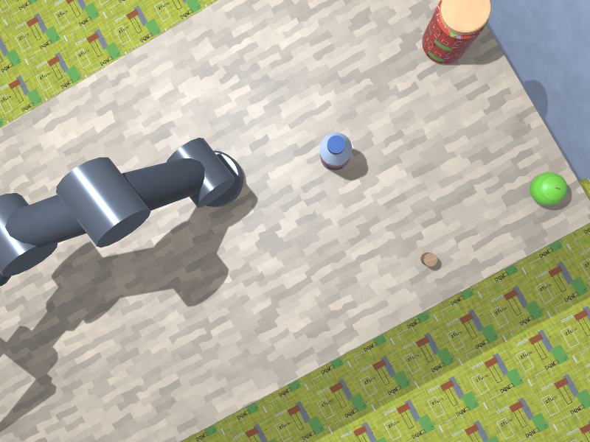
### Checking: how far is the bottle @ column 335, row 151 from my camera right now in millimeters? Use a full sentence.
Looking through the camera, the bottle @ column 335, row 151 is about 789mm away.

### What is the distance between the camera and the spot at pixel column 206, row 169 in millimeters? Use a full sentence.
The distance between the camera and the spot at pixel column 206, row 169 comes out to 783mm.

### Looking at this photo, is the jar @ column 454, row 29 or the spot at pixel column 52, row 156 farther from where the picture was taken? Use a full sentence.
Of the two, the jar @ column 454, row 29 and the spot at pixel column 52, row 156, the farther is the spot at pixel column 52, row 156.

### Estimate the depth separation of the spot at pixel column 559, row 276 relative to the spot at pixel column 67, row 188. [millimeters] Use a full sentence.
The spot at pixel column 559, row 276 sits deeper in the scene than the spot at pixel column 67, row 188, by 899mm.

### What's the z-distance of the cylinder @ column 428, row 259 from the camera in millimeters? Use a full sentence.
The distance between the lens and the cylinder @ column 428, row 259 is 880mm.

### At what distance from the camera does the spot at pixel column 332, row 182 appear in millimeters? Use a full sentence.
The depth of the spot at pixel column 332, row 182 is 925mm.

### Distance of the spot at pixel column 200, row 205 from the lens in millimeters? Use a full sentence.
Measured from the camera, the spot at pixel column 200, row 205 is 822mm away.

